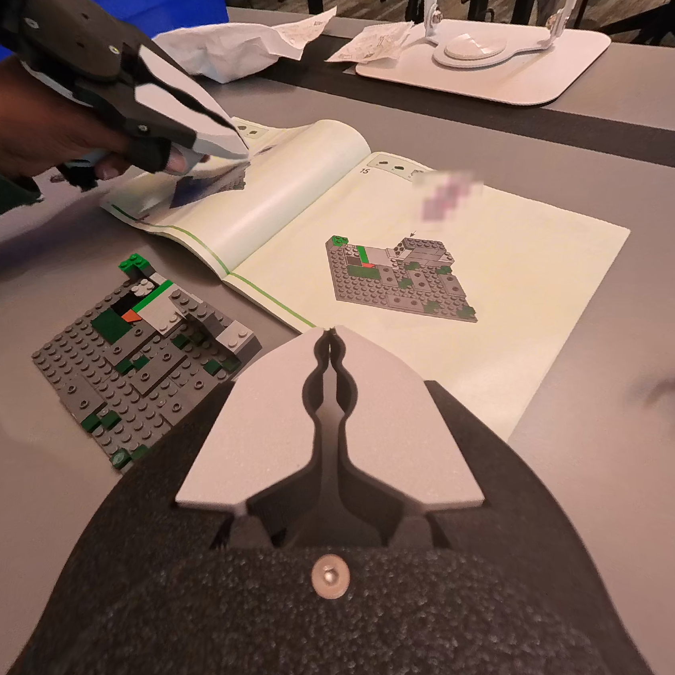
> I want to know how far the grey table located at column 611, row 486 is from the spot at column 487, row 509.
11.3 centimetres
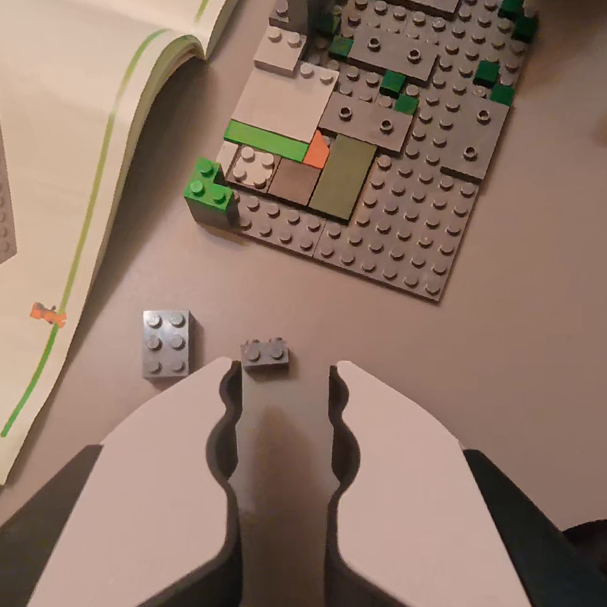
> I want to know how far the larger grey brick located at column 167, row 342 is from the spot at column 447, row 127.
13.3 centimetres
